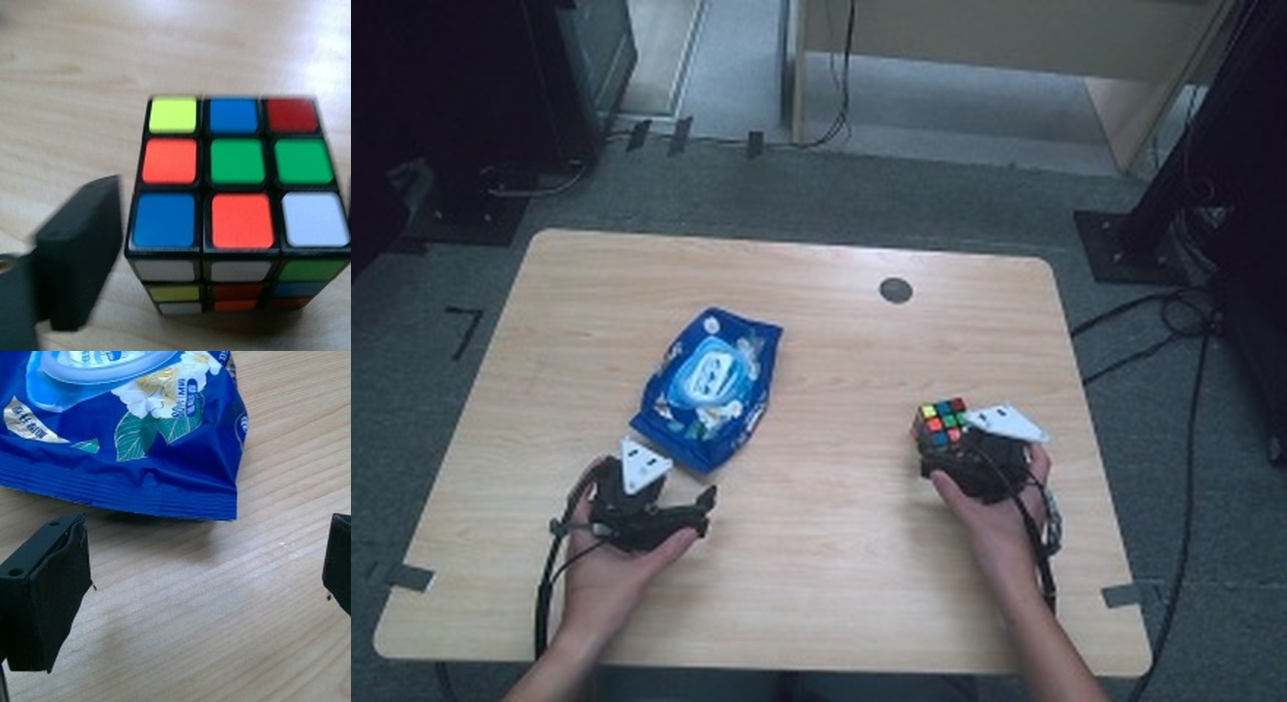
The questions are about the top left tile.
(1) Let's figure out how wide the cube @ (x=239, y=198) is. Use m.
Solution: 0.048 m or so.
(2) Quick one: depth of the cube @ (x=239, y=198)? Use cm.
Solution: Roughly 7.3 cm.
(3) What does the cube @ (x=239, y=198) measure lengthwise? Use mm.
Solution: Probably 75 mm.
